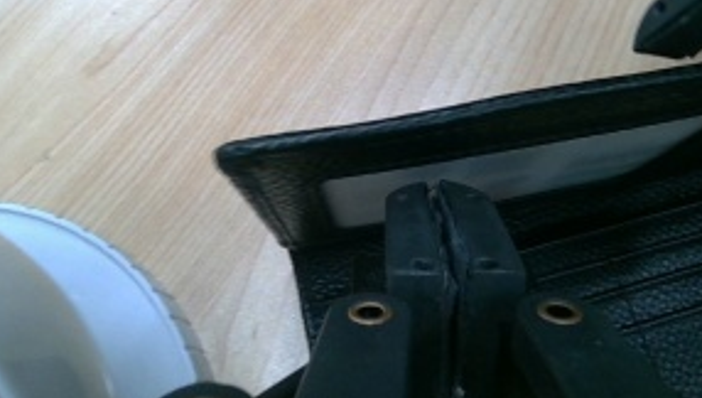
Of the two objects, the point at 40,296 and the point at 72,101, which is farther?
the point at 72,101

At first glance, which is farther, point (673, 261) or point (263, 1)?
point (263, 1)

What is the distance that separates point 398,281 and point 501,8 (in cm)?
16.7

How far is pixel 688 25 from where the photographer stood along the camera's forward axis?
0.424 ft

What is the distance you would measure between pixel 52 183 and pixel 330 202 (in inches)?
4.81

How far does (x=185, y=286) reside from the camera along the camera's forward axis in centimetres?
17.0

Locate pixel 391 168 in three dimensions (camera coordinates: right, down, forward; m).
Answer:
(0.007, -0.006, 0.096)

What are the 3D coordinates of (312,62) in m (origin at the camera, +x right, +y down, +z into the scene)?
(-0.014, -0.051, 0.202)

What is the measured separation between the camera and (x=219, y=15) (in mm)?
211

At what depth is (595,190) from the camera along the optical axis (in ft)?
0.513

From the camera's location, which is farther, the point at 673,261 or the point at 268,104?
the point at 268,104

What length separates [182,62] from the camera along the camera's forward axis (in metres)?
0.203

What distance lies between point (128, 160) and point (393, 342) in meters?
0.150

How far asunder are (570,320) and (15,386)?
79 millimetres

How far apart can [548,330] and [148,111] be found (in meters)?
0.168

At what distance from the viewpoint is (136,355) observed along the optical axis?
0.490ft

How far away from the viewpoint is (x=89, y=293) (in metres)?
0.156

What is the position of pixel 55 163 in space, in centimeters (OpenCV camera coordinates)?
(-10.2, -1.2, 18.8)

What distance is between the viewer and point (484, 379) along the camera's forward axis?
0.261ft

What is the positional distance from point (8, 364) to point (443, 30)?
0.178m

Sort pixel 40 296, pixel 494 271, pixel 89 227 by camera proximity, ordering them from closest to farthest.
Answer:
pixel 494 271 → pixel 40 296 → pixel 89 227

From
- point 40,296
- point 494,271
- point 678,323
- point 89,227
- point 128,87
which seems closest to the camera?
point 494,271

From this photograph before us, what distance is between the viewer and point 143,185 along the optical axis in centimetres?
18.4
